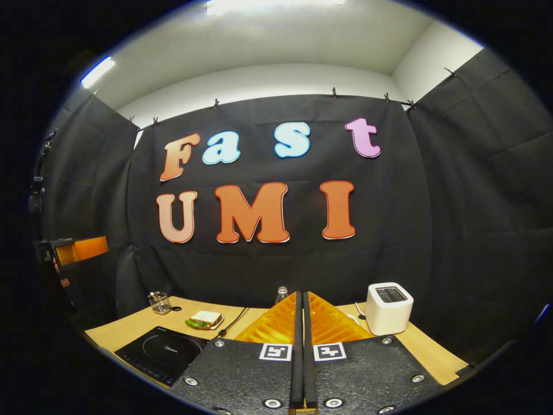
The depth of the toaster seen at (389, 308) is 358 mm.
Seen from the camera, the spot at (421, 259) lies further off than the sandwich seen at (204, 319) by about 183 mm.
For the spot at (233, 82) versus the spot at (243, 242), closer to the camera is the spot at (243, 242).
In camera coordinates, the spot at (217, 175) has a depth of 882 mm.
